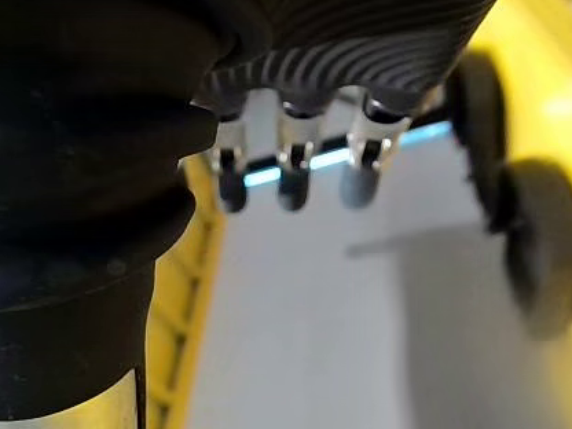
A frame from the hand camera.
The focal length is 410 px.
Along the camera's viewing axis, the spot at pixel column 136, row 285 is 6.5 cm out.
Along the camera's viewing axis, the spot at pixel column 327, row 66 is 11.3 cm out.
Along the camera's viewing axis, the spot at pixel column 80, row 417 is 6.3 cm out.
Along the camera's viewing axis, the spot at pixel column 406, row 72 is 11.3 cm out.
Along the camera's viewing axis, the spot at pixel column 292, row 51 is 10.5 cm out.
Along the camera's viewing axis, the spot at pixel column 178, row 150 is 6.5 cm out.
